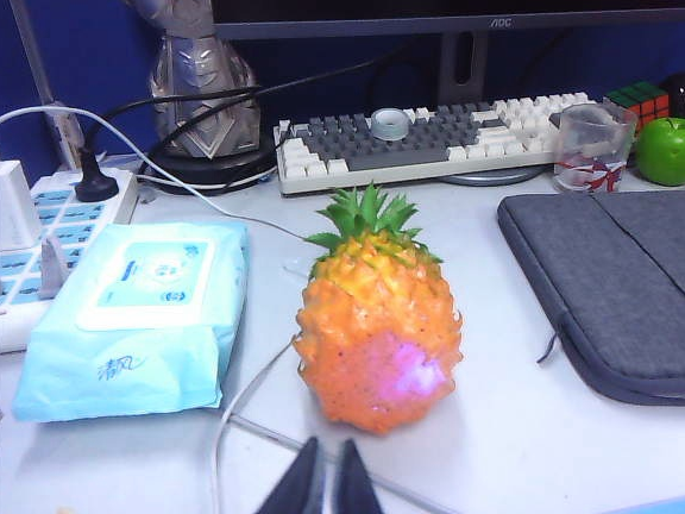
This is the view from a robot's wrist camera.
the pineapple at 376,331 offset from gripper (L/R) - 4 mm right
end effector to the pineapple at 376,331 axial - 160 mm
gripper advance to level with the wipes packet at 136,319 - 208 mm
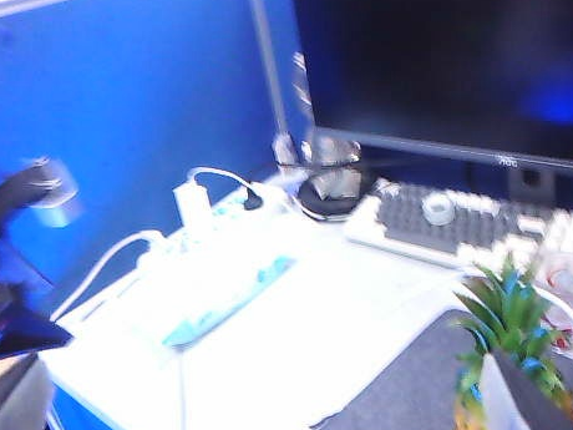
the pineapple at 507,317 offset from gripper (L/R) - 153 mm right
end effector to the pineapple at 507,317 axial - 250 mm
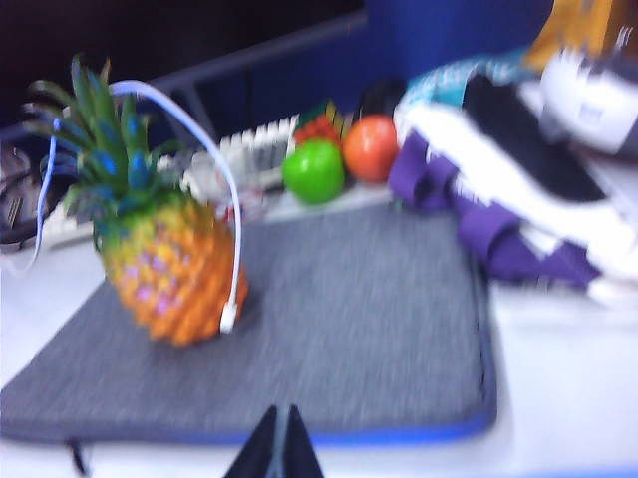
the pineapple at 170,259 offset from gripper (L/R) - 112 mm left
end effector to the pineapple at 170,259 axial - 219 mm
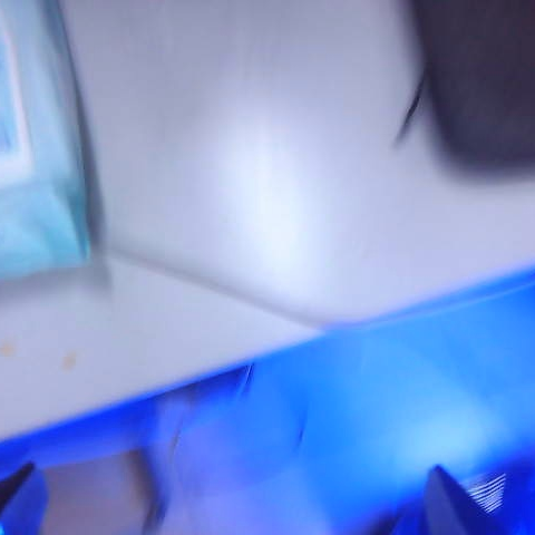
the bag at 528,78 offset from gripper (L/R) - 161 mm right
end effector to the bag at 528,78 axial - 271 mm
